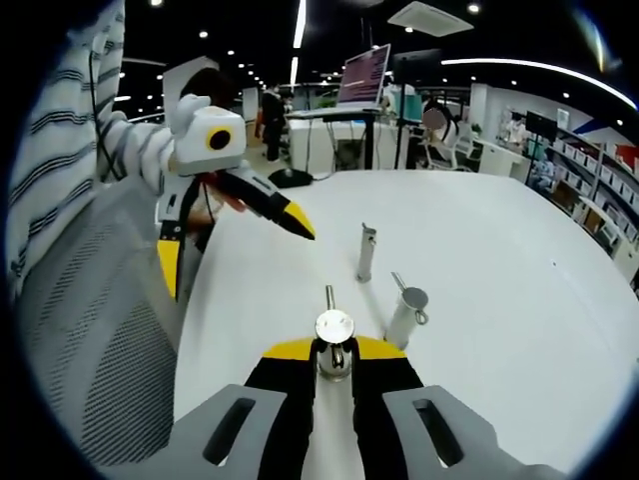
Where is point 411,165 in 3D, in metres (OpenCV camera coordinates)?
(0.920, -0.882, 2.134)

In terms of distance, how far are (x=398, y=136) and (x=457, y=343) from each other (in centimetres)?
193.1

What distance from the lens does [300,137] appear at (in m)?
1.82

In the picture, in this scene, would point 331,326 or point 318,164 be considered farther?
point 318,164

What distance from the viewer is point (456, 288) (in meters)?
0.21

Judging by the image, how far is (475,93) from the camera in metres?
3.31

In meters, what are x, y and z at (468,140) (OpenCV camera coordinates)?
(2.267, -1.691, 2.601)

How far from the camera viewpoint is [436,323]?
0.593ft

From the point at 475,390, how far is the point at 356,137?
209.7cm

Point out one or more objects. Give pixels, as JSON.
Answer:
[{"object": "cotter pin", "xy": [329, 296]}]

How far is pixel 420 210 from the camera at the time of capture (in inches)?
14.64

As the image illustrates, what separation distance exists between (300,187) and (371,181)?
17.3 cm

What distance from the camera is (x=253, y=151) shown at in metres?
4.28

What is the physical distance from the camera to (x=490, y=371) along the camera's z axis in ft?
0.41

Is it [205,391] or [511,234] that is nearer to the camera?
[205,391]

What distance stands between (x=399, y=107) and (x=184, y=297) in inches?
77.99

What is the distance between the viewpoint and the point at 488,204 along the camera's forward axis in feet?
1.37

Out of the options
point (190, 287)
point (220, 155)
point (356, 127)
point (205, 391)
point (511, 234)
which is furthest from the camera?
point (356, 127)
